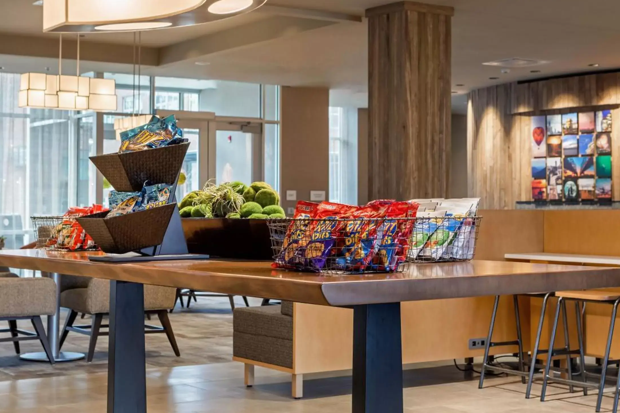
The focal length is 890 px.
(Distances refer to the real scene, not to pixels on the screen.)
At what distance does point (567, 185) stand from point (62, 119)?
7.24 m

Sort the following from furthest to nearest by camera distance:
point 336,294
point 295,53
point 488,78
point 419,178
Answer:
point 488,78 > point 295,53 > point 419,178 > point 336,294

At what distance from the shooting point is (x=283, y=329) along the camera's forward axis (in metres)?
5.14

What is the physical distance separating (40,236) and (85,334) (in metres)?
4.00

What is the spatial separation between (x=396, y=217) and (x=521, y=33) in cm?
809

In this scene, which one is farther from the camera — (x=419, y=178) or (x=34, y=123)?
(x=34, y=123)

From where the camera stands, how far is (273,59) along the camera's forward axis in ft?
36.0

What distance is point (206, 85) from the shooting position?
1321 cm

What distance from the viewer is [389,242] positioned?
1756 millimetres

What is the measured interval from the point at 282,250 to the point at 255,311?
141 inches

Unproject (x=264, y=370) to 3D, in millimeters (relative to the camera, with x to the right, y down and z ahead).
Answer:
(-316, 1134, 6179)

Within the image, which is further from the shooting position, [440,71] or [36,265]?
[440,71]

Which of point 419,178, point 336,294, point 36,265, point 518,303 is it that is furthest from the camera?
point 419,178

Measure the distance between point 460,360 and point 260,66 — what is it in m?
6.10

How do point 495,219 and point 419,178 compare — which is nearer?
point 495,219

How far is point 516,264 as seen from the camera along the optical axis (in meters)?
2.00

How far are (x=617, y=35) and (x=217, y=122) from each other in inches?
239

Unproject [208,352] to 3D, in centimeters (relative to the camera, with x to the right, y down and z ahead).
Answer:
(-78, 112, 685)

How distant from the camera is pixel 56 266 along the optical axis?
2490 millimetres

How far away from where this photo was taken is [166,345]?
7.23 meters

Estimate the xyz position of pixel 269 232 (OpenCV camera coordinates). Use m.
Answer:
(-0.09, 0.06, 2.10)

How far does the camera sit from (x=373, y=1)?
26.0 ft

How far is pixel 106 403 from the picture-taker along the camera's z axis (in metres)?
4.89
